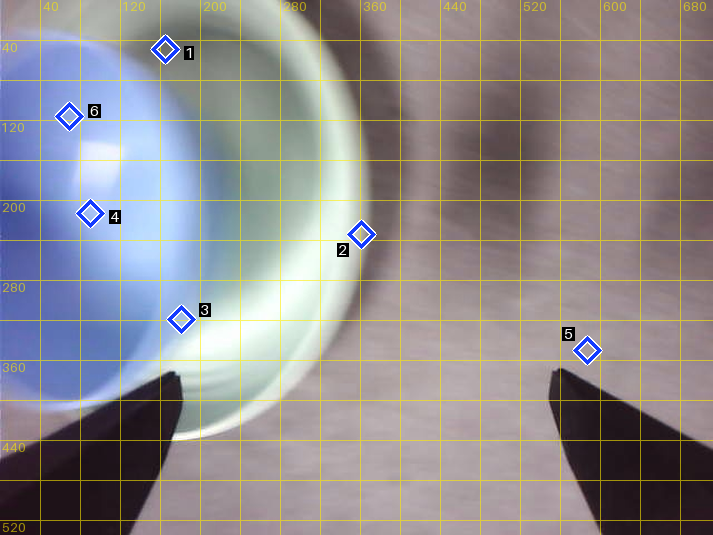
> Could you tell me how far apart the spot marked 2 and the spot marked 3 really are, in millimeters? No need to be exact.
96
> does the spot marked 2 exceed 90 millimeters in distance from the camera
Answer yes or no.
yes
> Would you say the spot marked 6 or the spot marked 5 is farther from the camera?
spot marked 6
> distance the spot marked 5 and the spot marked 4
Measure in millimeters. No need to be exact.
224
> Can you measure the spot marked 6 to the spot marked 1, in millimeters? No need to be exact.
52
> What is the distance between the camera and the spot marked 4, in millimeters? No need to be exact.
239
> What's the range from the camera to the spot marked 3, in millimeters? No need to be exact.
234
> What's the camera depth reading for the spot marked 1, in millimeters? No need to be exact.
232
